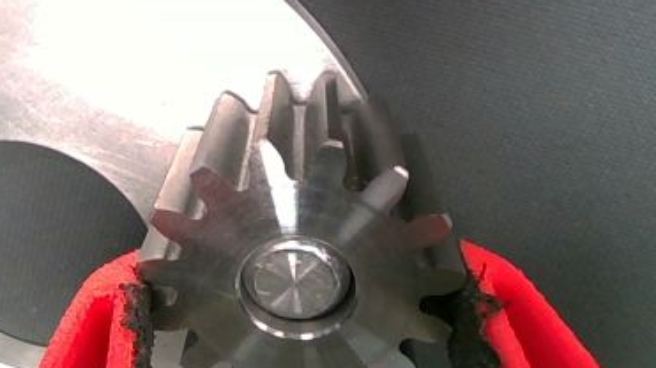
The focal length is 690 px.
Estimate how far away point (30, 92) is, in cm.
11.6
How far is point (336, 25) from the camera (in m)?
0.11
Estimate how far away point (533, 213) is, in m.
0.12
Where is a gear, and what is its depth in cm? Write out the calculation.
Pixel: (280, 252)
Edges: (163, 330), (408, 181)
Span in the image = sqrt((408 - 163)^2 + (330 - 181)^2) = 287 px
Real span: about 3.8 cm
Depth = focal length * real span / span in the image = 690 * 3.8 / 287 = 9.1 cm
